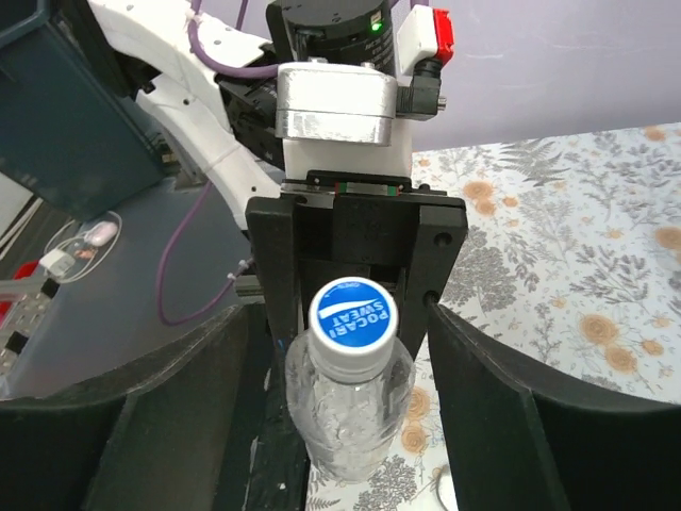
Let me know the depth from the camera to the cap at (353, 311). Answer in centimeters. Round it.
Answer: I'd estimate 14 centimeters.
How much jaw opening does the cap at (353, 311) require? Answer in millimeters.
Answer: Looks like 28 millimeters.
